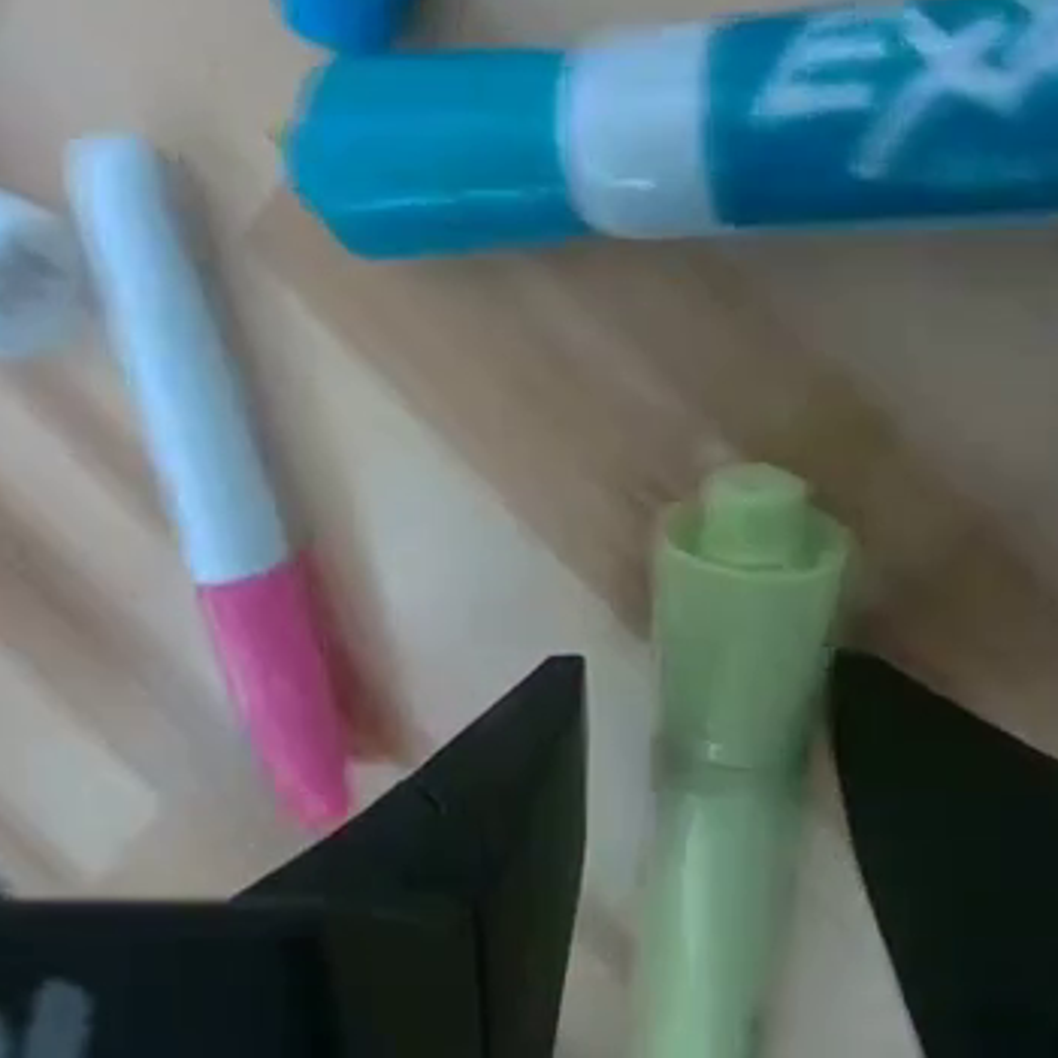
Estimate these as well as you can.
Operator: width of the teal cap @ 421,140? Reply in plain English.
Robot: The teal cap @ 421,140: about 1.7 cm.
